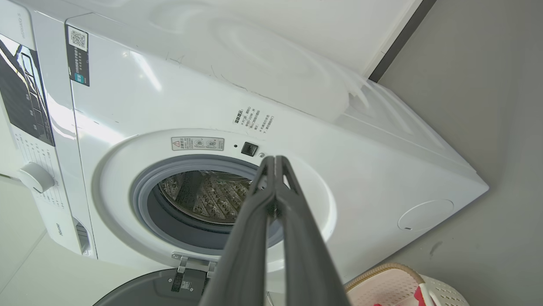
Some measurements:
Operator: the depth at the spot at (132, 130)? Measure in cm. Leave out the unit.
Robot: 30.3
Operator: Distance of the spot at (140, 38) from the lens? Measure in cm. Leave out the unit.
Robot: 25.5
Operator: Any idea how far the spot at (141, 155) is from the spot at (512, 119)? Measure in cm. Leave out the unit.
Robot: 71.1
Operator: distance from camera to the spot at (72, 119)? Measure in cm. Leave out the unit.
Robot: 29.5
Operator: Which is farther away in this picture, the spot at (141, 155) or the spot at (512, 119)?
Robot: spot at (512, 119)
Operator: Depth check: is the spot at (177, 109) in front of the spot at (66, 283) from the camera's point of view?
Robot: Yes
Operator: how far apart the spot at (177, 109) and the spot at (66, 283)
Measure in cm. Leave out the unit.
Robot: 117.4
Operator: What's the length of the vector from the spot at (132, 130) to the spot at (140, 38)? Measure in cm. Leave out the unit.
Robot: 12.3
